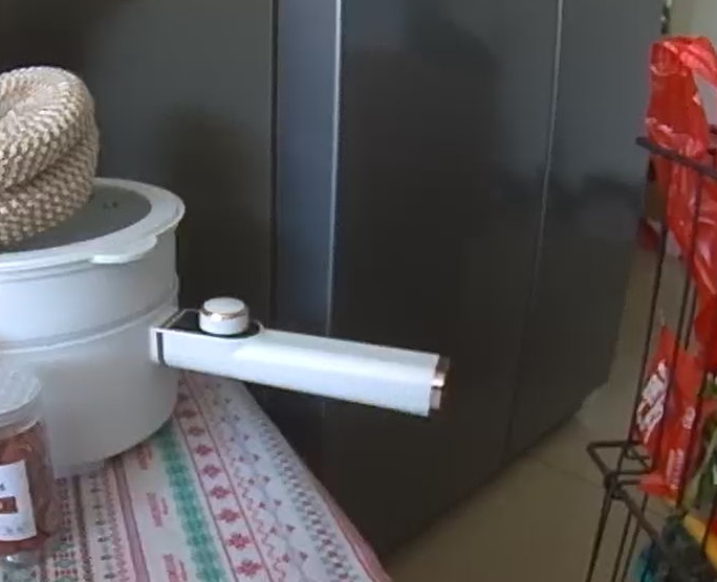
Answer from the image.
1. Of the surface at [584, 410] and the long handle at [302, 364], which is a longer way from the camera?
I think the surface at [584, 410].
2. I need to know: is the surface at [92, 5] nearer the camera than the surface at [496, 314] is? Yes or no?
yes
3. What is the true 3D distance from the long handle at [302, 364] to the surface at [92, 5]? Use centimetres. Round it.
It's about 53 cm.
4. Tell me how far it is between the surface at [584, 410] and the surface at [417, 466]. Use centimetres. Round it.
They're about 62 cm apart.
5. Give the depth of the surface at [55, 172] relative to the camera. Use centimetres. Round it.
Estimated at 50 cm.
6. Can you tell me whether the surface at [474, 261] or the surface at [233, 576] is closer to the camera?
The surface at [233, 576] is closest.
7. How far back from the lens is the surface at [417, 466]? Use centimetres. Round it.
The surface at [417, 466] sits about 92 cm away.
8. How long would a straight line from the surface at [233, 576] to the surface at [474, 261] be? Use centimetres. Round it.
That's roughly 54 cm.
